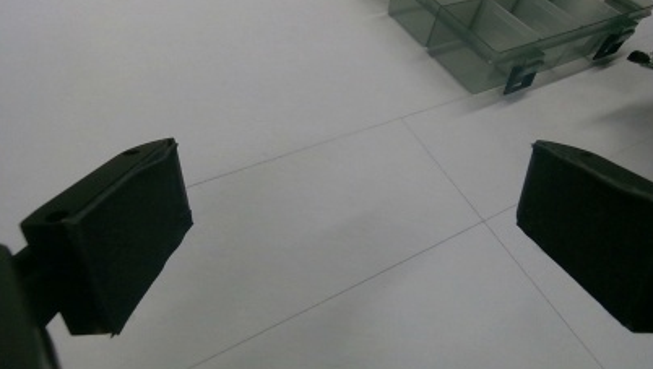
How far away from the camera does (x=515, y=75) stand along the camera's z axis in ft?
0.854

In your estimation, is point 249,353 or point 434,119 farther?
point 434,119

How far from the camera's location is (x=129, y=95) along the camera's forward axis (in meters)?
0.237

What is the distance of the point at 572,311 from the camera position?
18.5 centimetres

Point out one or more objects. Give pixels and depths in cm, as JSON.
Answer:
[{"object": "box", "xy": [505, 30], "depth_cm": 27.5}]

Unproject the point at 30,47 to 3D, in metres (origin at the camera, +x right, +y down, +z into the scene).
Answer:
(-0.211, -0.097, 0.251)

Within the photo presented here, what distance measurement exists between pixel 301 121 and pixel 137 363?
16.3cm

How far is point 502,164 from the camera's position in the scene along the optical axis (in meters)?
0.238

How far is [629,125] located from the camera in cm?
27.3

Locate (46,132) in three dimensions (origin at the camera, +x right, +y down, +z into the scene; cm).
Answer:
(-16.9, -3.1, 21.3)

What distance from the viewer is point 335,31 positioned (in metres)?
0.304

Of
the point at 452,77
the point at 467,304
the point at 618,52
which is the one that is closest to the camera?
the point at 467,304

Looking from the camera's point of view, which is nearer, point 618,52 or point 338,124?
point 338,124

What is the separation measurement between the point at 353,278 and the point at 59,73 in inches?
9.42

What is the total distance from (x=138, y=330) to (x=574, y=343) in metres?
0.211

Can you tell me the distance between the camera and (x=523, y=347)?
172 mm

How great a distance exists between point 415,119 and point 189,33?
19.1 cm

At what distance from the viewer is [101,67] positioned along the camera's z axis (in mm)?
249
